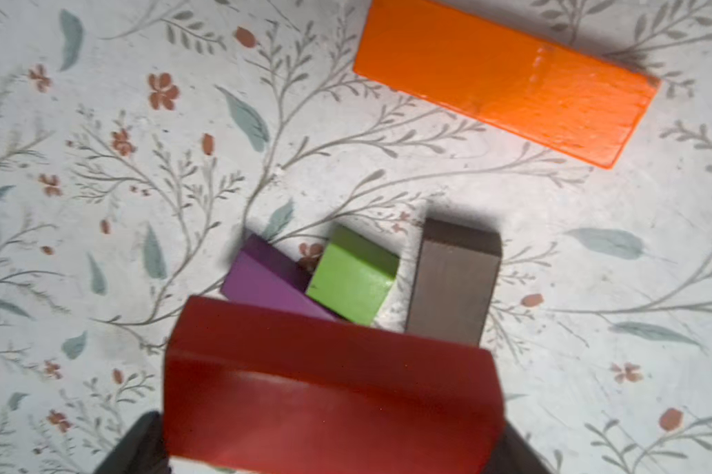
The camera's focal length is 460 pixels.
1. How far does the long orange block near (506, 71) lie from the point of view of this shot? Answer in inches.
Maybe 5.8 in.
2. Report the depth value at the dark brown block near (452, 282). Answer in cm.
About 17.9 cm from the camera.
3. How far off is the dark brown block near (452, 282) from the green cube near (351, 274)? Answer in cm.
Around 4.0 cm, point to point.
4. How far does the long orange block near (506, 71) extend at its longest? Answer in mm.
89 mm end to end.
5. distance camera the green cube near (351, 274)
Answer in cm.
Looks like 19.2 cm.
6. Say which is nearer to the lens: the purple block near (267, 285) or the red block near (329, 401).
Going with the red block.
